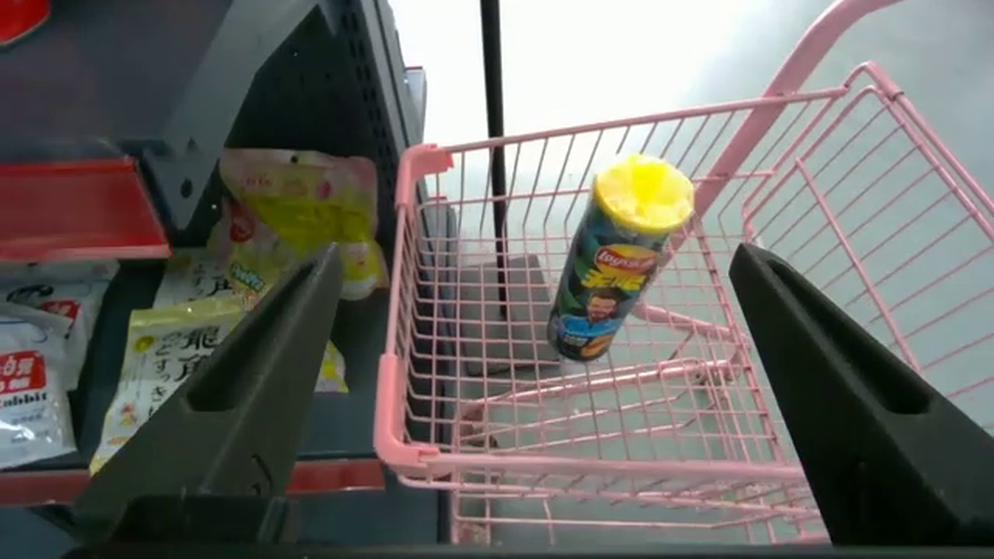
Find the true width of the yellow lid. A rough figure will do.
6 cm
At what distance from the camera does the yellow lid appear? A rough figure will do.
32 cm
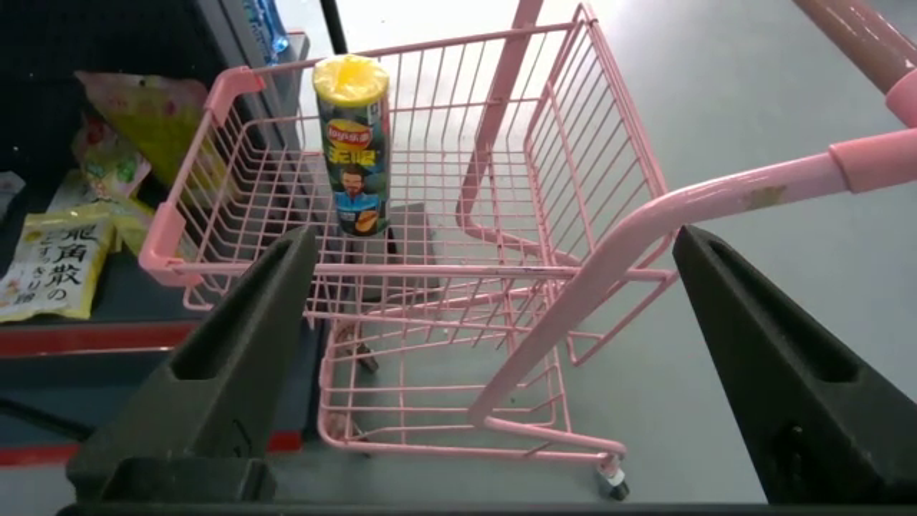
Find the true width of the plastic-wrapped yellow lid. A rough figure will do.
6 cm
At what distance from the camera does the plastic-wrapped yellow lid appear? A rough figure will do.
40 cm
